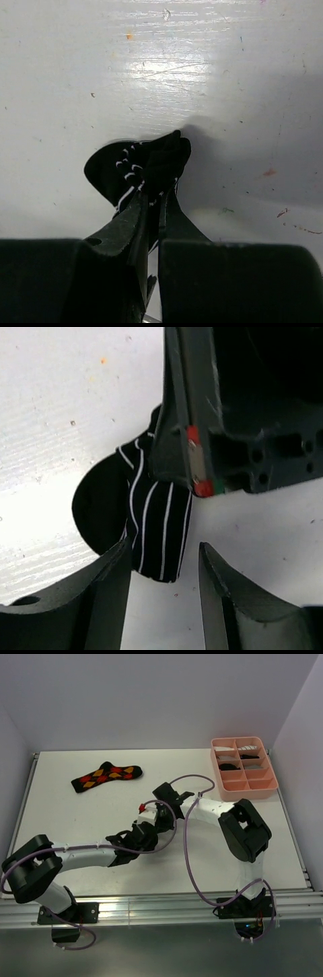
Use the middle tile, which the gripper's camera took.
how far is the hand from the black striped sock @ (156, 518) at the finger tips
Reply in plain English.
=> My estimate: 3.1cm.
